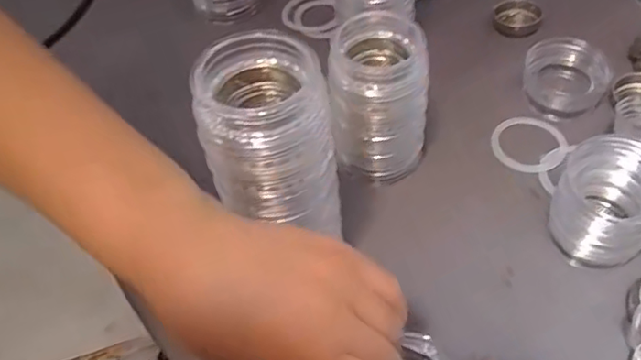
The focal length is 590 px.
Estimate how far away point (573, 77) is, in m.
0.482
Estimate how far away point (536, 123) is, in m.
0.472
